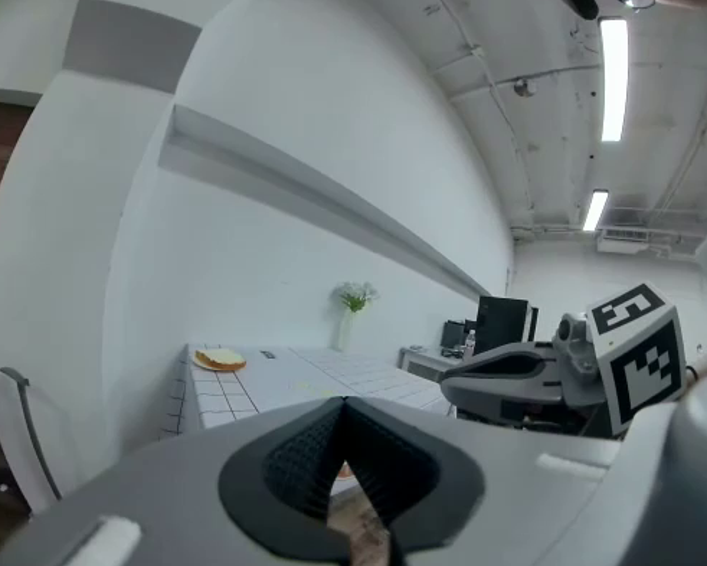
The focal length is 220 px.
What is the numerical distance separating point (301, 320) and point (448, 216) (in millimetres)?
1119

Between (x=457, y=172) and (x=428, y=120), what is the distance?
1.481 ft

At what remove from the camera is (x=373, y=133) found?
0.81 meters

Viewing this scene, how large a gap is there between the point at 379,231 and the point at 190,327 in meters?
0.85

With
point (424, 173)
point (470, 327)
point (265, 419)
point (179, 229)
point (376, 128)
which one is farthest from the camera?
point (470, 327)

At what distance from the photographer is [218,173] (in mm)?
527

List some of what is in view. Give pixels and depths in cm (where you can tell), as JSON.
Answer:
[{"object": "vase", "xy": [344, 336], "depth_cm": 91.6}, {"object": "plate", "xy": [202, 365]}]

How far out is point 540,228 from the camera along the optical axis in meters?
2.94

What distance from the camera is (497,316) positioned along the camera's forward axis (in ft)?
4.13

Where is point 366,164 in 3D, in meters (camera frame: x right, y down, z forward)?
(0.051, -0.458, 0.789)

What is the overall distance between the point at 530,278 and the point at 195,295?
4.48 m

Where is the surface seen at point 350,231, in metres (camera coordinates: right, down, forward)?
(-0.012, -0.217, 0.894)

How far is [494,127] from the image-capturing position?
1.60m

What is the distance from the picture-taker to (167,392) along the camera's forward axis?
0.46 meters

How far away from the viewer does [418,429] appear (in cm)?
7.1

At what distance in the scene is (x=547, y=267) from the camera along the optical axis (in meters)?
3.09

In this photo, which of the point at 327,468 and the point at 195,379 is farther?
the point at 195,379

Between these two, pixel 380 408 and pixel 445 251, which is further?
pixel 445 251
